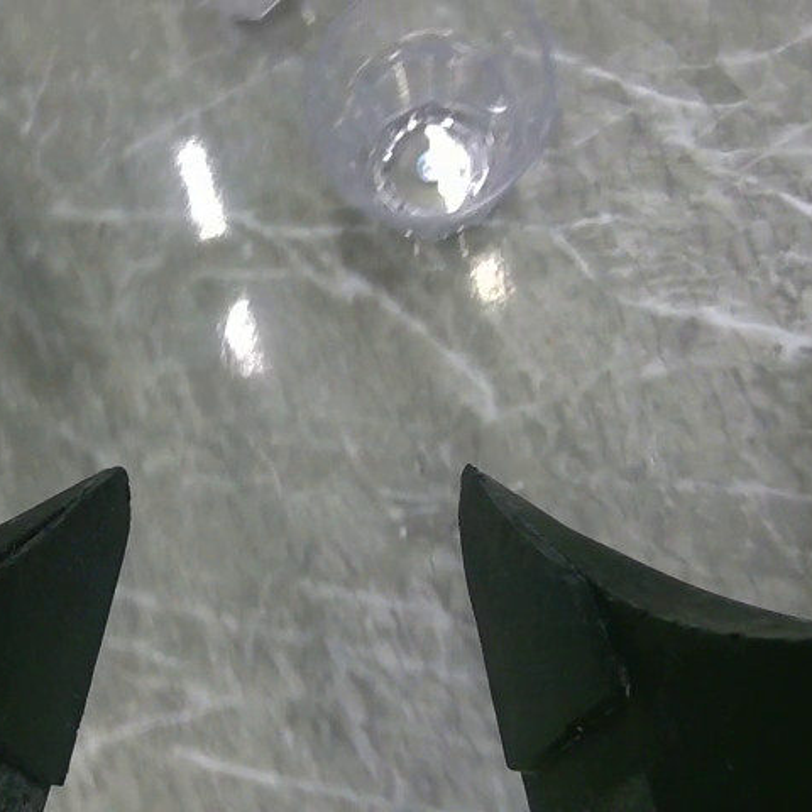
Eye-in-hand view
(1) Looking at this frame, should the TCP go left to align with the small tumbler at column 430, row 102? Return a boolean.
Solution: False
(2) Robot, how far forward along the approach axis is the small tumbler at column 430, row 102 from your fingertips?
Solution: Roughly 221 mm ahead of the tips.
